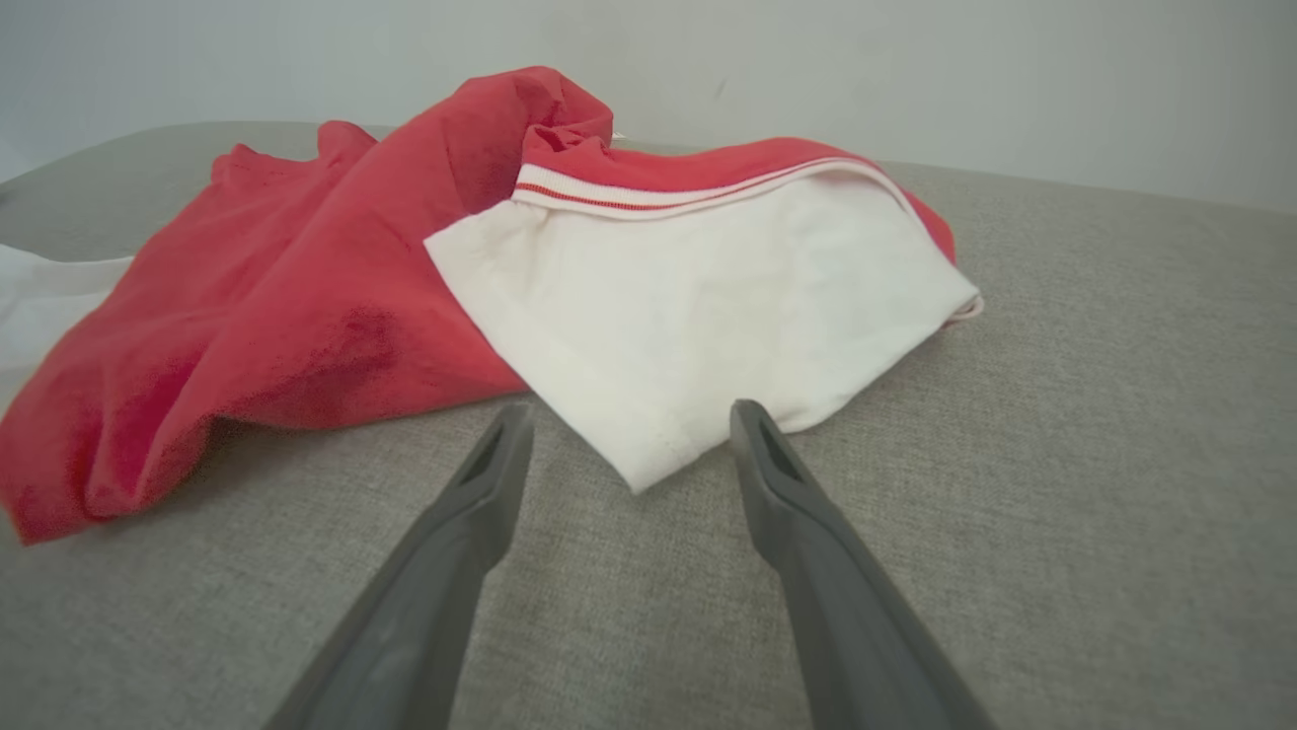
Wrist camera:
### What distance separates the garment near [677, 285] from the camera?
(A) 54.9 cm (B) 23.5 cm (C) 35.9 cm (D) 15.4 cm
D

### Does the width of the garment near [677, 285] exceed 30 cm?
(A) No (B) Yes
A

